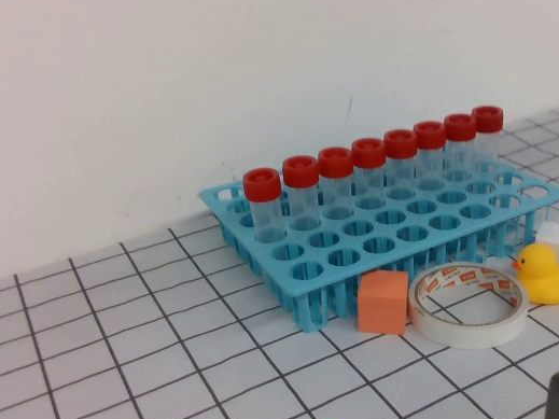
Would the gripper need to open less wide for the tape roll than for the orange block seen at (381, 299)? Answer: no
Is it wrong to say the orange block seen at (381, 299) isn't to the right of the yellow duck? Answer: no
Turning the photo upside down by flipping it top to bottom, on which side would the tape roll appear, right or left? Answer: right
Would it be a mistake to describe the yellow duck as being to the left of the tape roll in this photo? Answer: yes
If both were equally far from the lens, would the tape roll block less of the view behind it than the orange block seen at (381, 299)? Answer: no
